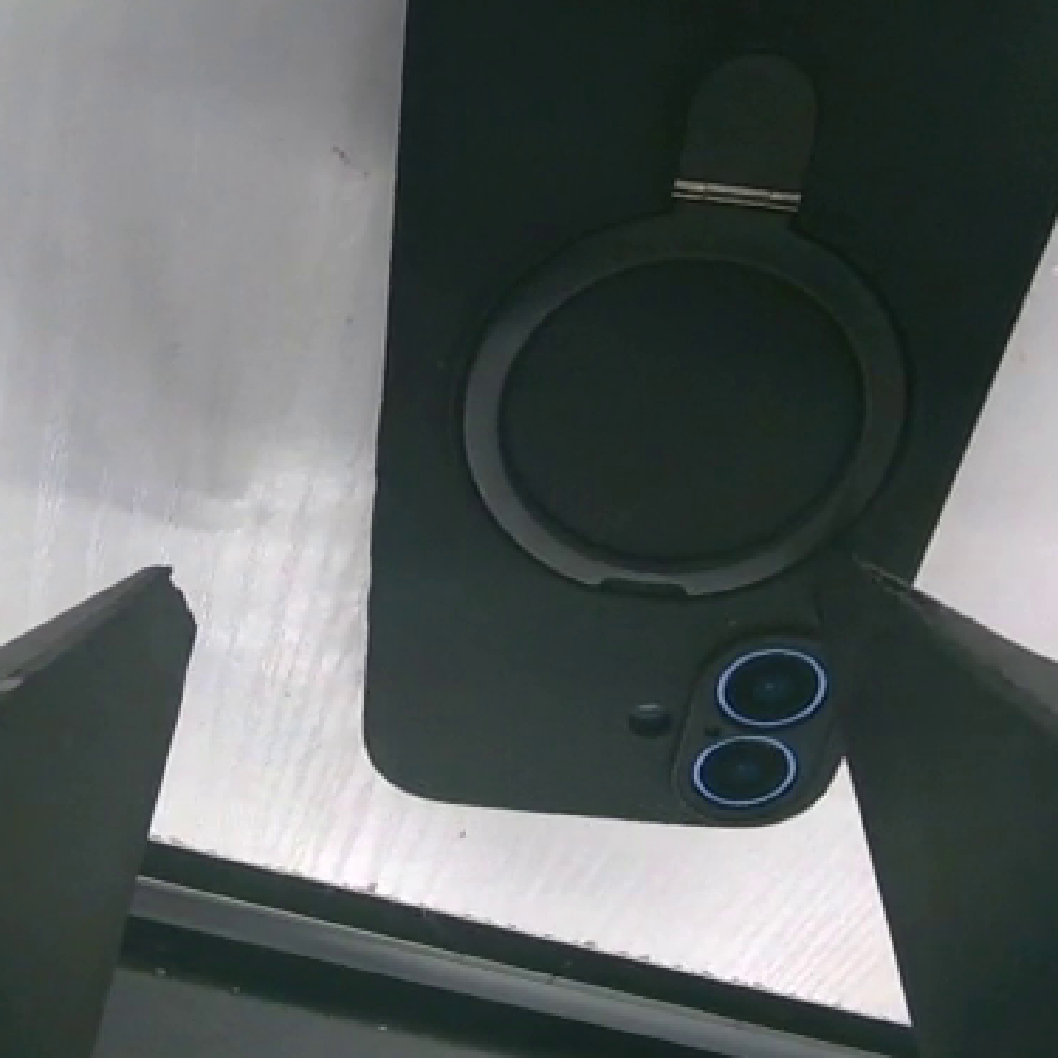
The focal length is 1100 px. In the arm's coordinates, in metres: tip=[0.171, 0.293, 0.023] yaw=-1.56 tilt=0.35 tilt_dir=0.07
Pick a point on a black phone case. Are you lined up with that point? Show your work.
Black phone case: at (765, 40)
Spot straight below the gripper: (504, 572)
Gap right in the picture ≈ 0.028 m
Gap up in the picture ≈ 0.070 m
Picture right, in the arm's axes = (cos(yaw), sin(yaw)) = (cos(-1.56), sin(-1.56)) = (0.011, -1.000)
Picture up, in the arm's axes = (-sin(yaw), cos(yaw)) = (1.000, 0.011)
Move = gap right × picture right + gap up × picture up = 0.028 × (0.011, -1.000) + 0.070 × (1.000, 0.011) = (0.070, -0.027) m
Target = tip + move = (0.171, 0.293) + (0.070, -0.027) = (0.241, 0.266) m
Length of the move = √(0.070² + (-0.027)²) = 0.075 m
Lined up (within 0.02 m)? 0.075 ≥ 0.02, so no
